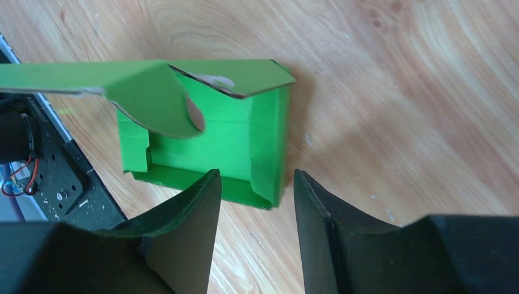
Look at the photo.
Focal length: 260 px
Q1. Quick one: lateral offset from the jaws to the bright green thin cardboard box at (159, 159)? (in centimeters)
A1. Left by 7.4 cm

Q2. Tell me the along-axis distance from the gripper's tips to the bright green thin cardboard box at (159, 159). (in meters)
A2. 0.047 m

